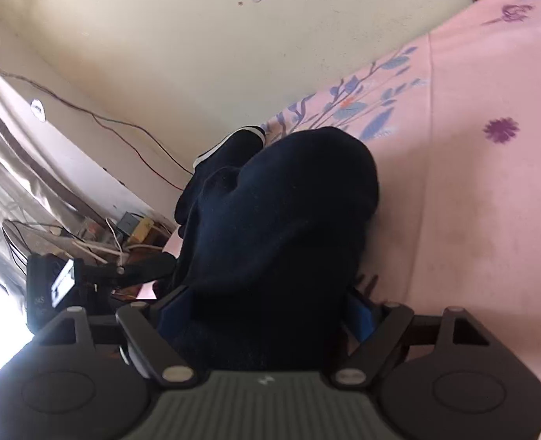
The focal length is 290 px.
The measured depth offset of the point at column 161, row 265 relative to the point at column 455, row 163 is 46 mm.
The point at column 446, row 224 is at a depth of 136 mm.
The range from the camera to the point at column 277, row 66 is 473 mm.
